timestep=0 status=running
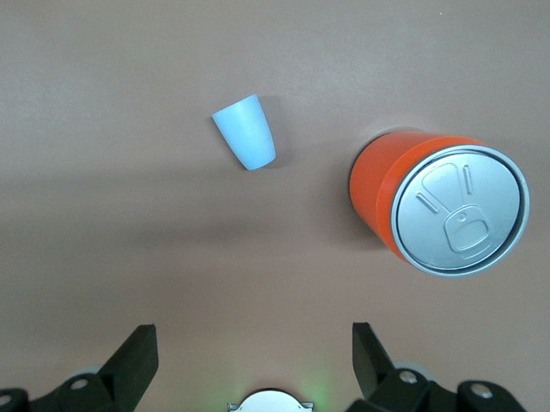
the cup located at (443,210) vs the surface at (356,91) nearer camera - the cup located at (443,210)
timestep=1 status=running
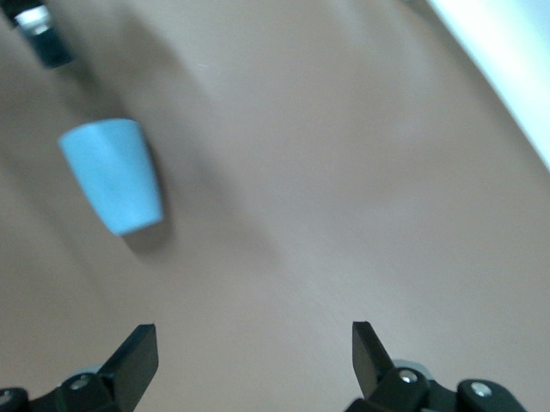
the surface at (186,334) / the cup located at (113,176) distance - 8.0 inches
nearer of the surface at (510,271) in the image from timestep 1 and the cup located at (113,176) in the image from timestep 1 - the cup located at (113,176) in the image from timestep 1
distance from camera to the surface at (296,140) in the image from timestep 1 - 15.6 inches
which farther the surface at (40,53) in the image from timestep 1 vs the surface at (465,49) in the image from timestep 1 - the surface at (465,49) in the image from timestep 1
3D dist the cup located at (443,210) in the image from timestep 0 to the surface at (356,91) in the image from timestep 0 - 10.3 inches
